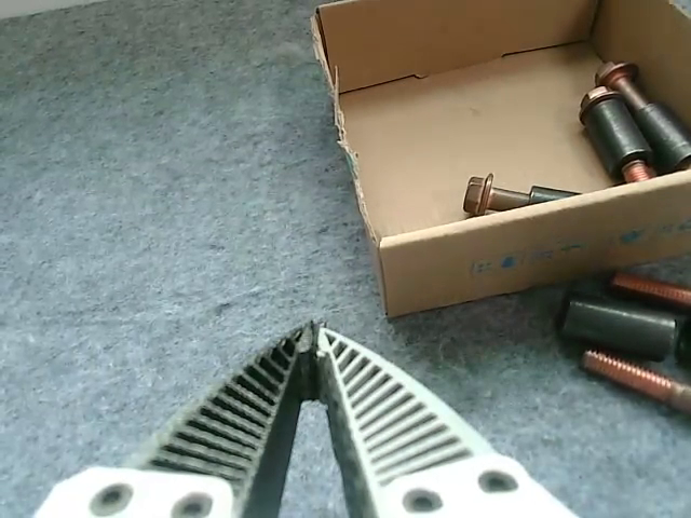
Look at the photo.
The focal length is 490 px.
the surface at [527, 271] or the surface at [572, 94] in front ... the surface at [527, 271]
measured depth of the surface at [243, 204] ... 24.9 cm
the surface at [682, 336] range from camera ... 17.6 cm
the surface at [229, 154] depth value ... 27.2 cm
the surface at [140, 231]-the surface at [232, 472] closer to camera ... the surface at [232, 472]
